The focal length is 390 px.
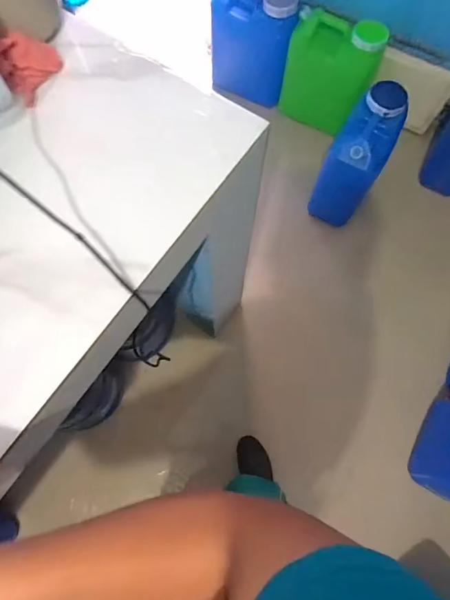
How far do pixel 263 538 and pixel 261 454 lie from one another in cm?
103.9

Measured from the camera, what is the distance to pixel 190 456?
1.576 m

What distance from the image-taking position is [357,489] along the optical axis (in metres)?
1.326

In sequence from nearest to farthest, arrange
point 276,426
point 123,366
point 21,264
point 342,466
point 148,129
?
point 21,264
point 148,129
point 123,366
point 342,466
point 276,426

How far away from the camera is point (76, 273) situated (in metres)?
0.536

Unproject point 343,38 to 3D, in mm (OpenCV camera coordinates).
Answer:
(412, -907, 1340)

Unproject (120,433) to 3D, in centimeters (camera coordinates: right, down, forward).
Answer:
(-34.3, 43.7, 125.9)

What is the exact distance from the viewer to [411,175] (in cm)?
165.8

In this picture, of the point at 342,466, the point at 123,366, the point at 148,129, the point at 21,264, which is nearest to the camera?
the point at 21,264

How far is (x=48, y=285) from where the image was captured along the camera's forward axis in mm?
528

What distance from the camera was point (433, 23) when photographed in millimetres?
1325

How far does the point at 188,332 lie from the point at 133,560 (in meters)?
1.277

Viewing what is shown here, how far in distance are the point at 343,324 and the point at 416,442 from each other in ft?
1.630

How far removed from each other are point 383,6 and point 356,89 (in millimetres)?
262

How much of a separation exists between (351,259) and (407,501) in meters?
0.874

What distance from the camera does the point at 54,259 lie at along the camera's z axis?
20.86 inches

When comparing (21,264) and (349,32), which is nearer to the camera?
(21,264)

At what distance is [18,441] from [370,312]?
1.351 m

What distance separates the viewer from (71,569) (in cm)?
30.3

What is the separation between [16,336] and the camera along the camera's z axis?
51.0cm

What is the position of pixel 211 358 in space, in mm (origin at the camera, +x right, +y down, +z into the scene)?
(-55, 243, 1595)

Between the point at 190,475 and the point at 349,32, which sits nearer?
the point at 349,32
